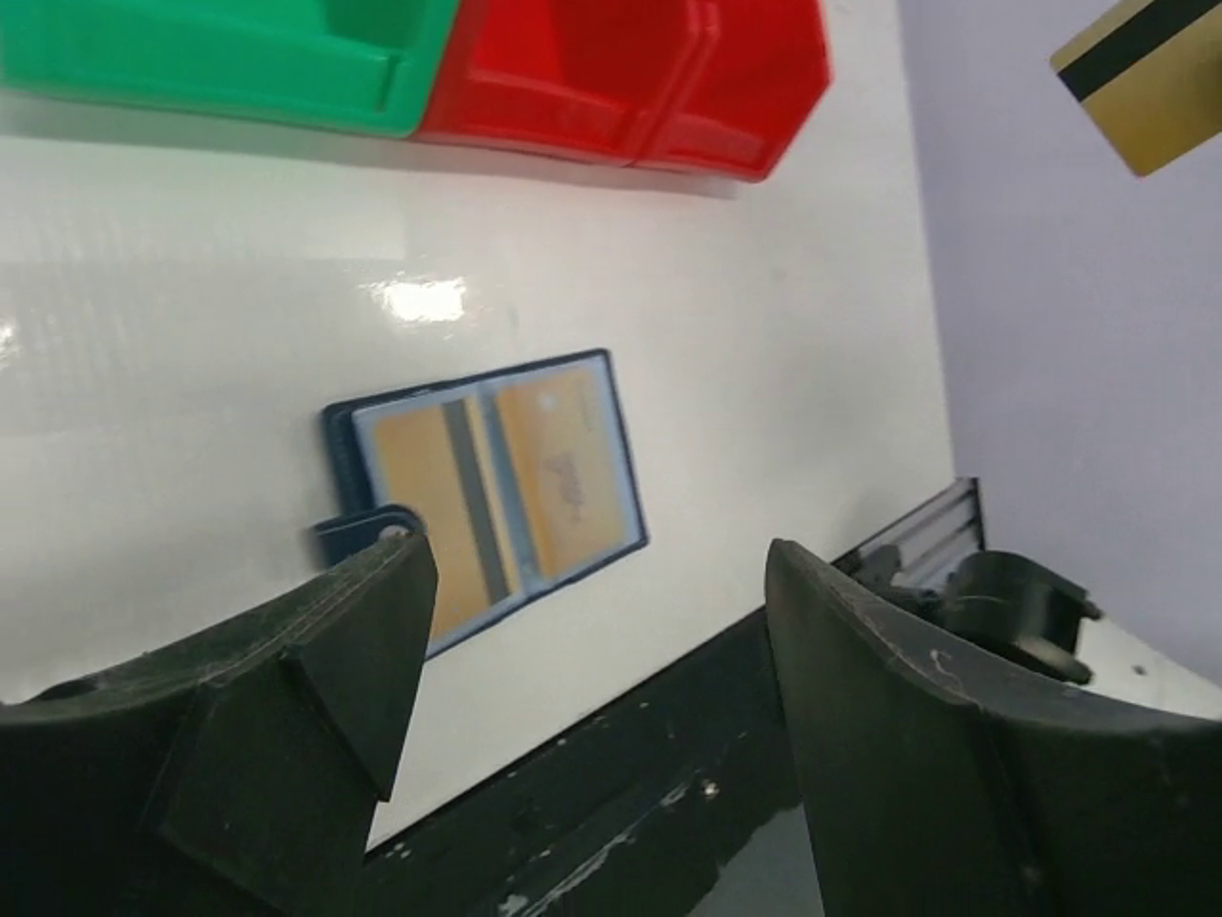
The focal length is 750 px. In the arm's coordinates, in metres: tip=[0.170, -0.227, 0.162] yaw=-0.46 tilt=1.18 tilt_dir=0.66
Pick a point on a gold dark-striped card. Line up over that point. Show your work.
Gold dark-striped card: at (1142, 71)
Where the gripper would land: (280, 538)
Error right in the image ≈ 0.160 m
Error up in the image ≈ 0.146 m
Image right, in the arm's axes = (cos(yaw), sin(yaw)) = (cos(-0.46), sin(-0.46)) = (0.896, -0.444)
Image up, in the arm's axes = (-sin(yaw), cos(yaw)) = (0.444, 0.896)
Move = error right × image right + error up × image up = 0.160 × (0.896, -0.444) + 0.146 × (0.444, 0.896) = (0.208, 0.060) m
Target = tip + move = (0.170, -0.227) + (0.208, 0.060) = (0.378, -0.167) m
Length of the move = √(0.208² + 0.060²) = 0.216 m
Lined up to begin with (within 0.02 m)? 0.216 ≥ 0.02, so no
